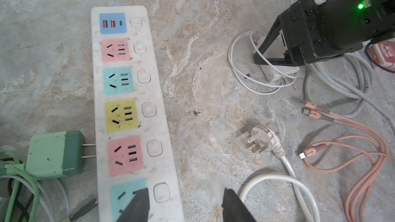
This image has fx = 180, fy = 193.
Q: Is the green charger near 54,155 to your left, gripper-wise?
A: Yes
Q: Depth of the long power strip near 143,125 from the viewer?
A: It's 8.0 inches away.
Q: Measure the gap from the fingertips to the loose three-pin plug near 262,140.
A: About 6.8 inches from the loose three-pin plug near 262,140.
Q: Where does the long power strip near 143,125 sit, left or right, with respect to the gripper?
A: left
